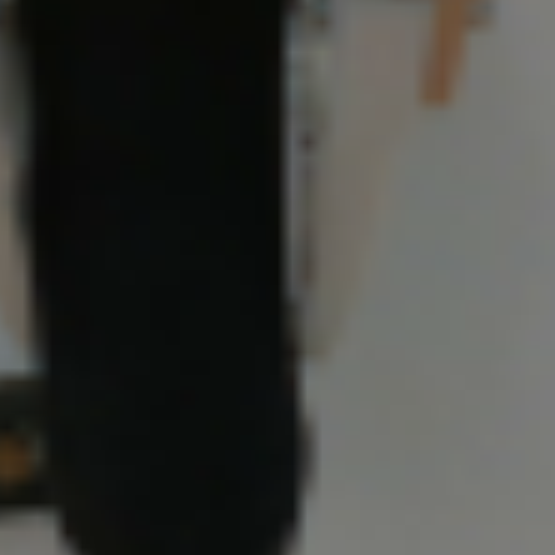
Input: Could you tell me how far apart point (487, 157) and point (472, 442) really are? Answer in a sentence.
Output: In the real scene, point (487, 157) and point (472, 442) are separated by 0.051 meters, point to point.
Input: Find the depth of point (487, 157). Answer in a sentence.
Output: Along the camera's viewing axis, point (487, 157) is 0.248 meters out.
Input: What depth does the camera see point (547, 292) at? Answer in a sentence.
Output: In this image, the depth of point (547, 292) is roughly 0.262 meters.
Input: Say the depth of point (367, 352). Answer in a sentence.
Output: From the lens, point (367, 352) is about 0.255 meters away.
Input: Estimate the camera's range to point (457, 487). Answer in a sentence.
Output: Point (457, 487) lies at roughly 0.271 meters from the camera.
